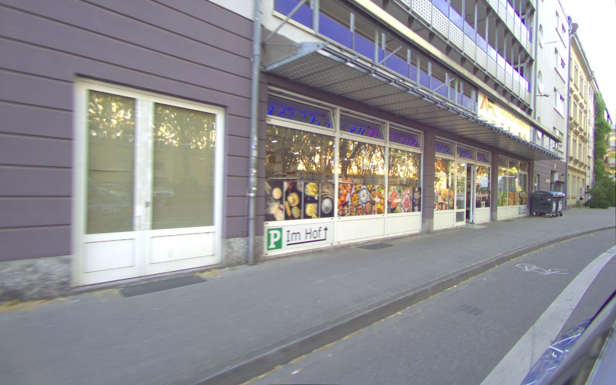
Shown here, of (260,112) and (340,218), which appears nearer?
(260,112)

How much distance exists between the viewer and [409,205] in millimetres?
9094

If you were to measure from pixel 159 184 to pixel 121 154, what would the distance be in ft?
1.99

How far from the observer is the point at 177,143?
4.61 meters

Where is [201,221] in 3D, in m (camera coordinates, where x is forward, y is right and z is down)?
(4.92, -1.57, 0.48)

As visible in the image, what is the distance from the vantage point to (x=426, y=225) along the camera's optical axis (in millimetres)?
9576

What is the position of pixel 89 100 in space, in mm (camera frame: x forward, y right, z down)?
(3870, -2605, -1032)

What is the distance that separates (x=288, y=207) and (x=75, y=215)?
3.30 m

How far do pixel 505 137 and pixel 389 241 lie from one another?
697 centimetres

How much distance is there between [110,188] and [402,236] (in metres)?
6.99

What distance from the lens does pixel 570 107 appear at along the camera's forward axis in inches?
1042

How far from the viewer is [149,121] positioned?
4.31 metres

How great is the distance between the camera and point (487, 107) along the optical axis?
9.35m

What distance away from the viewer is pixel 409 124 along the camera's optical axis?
8.98 meters

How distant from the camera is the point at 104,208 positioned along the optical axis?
4029mm

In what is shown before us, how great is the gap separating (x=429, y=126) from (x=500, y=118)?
258 centimetres

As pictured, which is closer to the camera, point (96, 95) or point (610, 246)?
point (96, 95)

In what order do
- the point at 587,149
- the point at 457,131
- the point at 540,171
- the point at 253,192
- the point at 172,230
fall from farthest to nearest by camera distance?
the point at 587,149, the point at 540,171, the point at 457,131, the point at 253,192, the point at 172,230

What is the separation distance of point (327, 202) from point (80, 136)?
442 centimetres

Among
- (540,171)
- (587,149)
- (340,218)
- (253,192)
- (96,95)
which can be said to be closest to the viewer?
(96,95)

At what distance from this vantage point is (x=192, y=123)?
15.6 ft

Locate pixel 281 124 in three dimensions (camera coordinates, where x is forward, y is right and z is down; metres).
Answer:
(5.85, -0.42, -1.13)

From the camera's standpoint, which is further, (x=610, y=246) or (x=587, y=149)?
(x=587, y=149)
